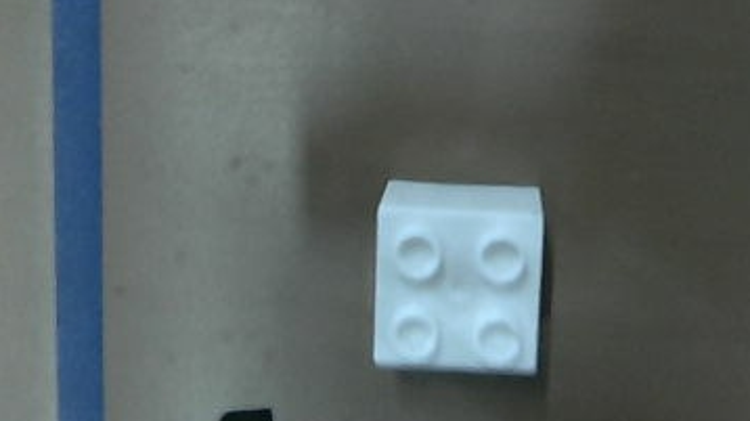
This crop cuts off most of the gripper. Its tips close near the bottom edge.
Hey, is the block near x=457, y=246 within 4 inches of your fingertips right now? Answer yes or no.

yes

